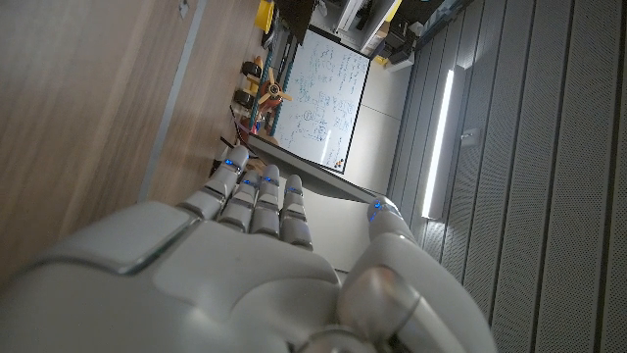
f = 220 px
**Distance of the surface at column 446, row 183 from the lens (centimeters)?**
around 182.4 cm

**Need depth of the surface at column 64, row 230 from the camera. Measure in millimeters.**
around 143 mm

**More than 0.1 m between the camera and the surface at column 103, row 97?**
yep

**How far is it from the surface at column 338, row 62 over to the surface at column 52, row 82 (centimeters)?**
around 238.5 cm

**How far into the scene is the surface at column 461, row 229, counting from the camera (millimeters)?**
around 1590 mm

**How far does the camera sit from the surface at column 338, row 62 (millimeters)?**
around 2199 mm

